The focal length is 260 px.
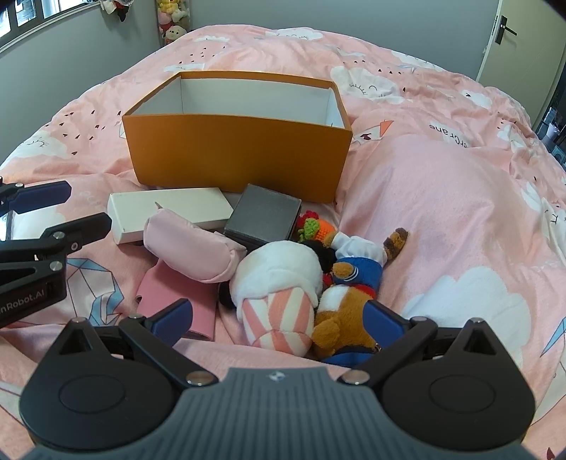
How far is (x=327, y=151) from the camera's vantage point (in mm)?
313

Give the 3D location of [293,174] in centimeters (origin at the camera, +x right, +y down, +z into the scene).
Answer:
(1.9, -8.6, 34.5)

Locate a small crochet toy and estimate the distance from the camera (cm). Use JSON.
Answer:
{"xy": [315, 226], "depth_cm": 30.6}

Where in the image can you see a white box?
(171,205)

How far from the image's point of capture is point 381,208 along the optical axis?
0.915 ft

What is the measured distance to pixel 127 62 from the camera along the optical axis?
1397 mm

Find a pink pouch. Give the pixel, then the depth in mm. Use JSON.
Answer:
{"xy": [191, 248], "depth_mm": 214}

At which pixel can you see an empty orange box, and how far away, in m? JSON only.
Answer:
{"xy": [237, 156], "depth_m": 0.327}

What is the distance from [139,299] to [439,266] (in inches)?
11.21

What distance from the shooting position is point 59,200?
15.7 cm

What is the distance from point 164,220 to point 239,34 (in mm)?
1119

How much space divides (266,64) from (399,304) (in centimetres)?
58.4

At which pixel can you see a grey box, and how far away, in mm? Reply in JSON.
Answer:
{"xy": [262, 216], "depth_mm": 312}

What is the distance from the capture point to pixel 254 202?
1.055 ft

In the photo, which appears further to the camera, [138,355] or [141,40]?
[141,40]

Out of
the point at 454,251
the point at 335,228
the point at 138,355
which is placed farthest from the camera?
the point at 335,228

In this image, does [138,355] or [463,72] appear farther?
[463,72]

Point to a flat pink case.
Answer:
[170, 301]

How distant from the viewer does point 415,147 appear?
0.959ft

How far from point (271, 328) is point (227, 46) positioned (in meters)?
1.028

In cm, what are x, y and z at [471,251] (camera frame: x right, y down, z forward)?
(16.6, 1.0, 18.5)

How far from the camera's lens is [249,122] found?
290 millimetres

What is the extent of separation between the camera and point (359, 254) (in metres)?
0.228
